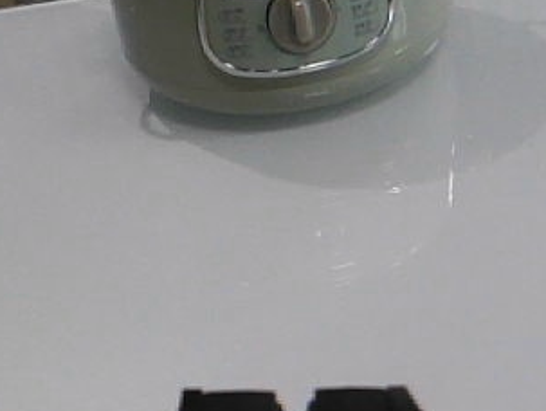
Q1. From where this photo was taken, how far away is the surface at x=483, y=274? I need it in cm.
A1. 45.4 cm

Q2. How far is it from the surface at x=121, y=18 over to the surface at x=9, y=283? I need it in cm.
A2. 20.3 cm

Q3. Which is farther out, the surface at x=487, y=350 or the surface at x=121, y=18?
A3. the surface at x=121, y=18

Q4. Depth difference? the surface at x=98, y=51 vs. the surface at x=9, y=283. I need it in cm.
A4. 23.5 cm

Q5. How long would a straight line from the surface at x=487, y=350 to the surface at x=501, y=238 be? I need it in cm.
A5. 8.4 cm

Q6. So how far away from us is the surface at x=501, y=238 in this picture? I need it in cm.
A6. 47.5 cm

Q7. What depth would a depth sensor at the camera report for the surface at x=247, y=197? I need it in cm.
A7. 54.2 cm

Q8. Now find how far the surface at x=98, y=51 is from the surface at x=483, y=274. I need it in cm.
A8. 42.0 cm

